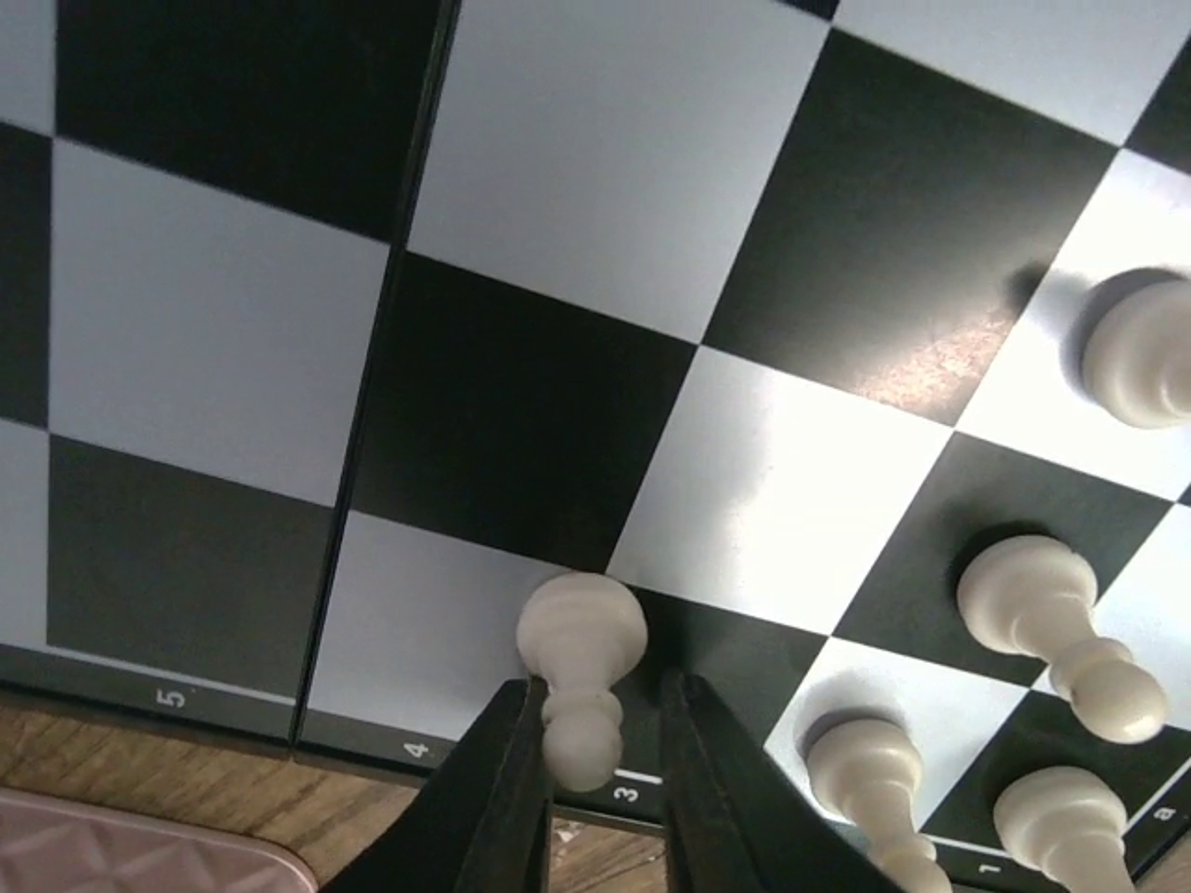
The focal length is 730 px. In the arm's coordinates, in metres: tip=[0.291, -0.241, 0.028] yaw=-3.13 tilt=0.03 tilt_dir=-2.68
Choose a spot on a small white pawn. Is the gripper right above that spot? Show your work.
Small white pawn: pixel (1139, 348)
Where the gripper would land: (606, 694)
Error right in the image ≈ 0.056 m
Error up in the image ≈ 0.049 m
Image right, in the arm's axes = (cos(yaw), sin(yaw)) = (cos(-3.13), sin(-3.13)) = (-1.000, -0.012)
Image up, in the arm's axes = (-sin(yaw), cos(yaw)) = (0.012, -1.000)
Move = error right × image right + error up × image up = 0.056 × (-1.000, -0.012) + 0.049 × (0.012, -1.000) = (-0.055, -0.050) m
Goal = tip + move = (0.291, -0.241) + (-0.055, -0.050) = (0.236, -0.291) m
Distance to move = √((-0.055)² + (-0.050)²) = 0.074 m
Lined up (within 0.02 m)? 0.074 ≥ 0.02, so no
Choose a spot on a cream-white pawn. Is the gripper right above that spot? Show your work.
Cream-white pawn: pixel (1061, 819)
Where the gripper would land: (606, 694)
Error right in the image ≈ 0.066 m
Error up in the image ≈ -0.021 m
Image right, in the arm's axes = (cos(yaw), sin(yaw)) = (cos(-3.13), sin(-3.13)) = (-1.000, -0.012)
Image up, in the arm's axes = (-sin(yaw), cos(yaw)) = (0.012, -1.000)
Move = error right × image right + error up × image up = 0.066 × (-1.000, -0.012) + (-0.021) × (0.012, -1.000) = (-0.066, 0.020) m
Goal = tip + move = (0.291, -0.241) + (-0.066, 0.020) = (0.225, -0.221) m
Distance to move = √((-0.066)² + 0.020²) = 0.069 m
Lined up (within 0.02 m)? 0.069 ≥ 0.02, so no
